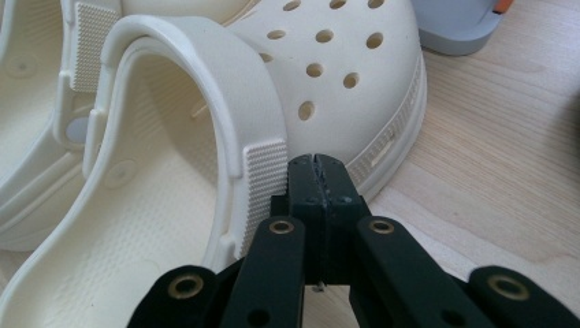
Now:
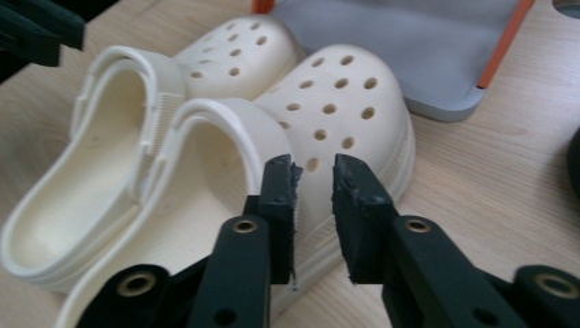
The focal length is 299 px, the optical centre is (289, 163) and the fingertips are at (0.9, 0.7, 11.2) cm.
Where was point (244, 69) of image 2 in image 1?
out of view
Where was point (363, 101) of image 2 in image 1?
[367, 25]
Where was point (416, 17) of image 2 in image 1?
out of view
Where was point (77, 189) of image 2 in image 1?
[2, 132]
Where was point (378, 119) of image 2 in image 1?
[387, 48]
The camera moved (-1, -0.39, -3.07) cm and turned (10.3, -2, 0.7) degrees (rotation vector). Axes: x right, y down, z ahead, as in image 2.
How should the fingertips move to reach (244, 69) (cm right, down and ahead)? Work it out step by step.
Same point in image 1: out of view, so can't triangulate
Estimated depth ≈ 20.9 cm
Right of the camera = (x - centre x) × depth / focal length = (244 - 289) × 20.9 / 299 = -3.1 cm
Down from the camera = (y - centre y) × depth / focal length = (69 - 163) × 20.9 / 299 = -6.6 cm
From the fingertips = (right, down, depth) - fingertips = (-3.1, -6.6, 20.9) - (0.9, 0.7, 11.2) = (-4.0, -7.3, 9.7) cm
Between the fingers? no
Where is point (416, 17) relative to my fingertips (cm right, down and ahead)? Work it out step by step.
Same point in image 1: out of view, so can't triangulate
Estimated depth ≈ 28.5 cm
Right of the camera ≈ 12.3 cm
Down from the camera ≈ -14.2 cm
From the fingertips = (right, down, depth) - fingertips = (12.3, -14.2, 28.5) - (0.9, 0.7, 11.2) = (11.4, -14.9, 17.3) cm
Between the fingers? no
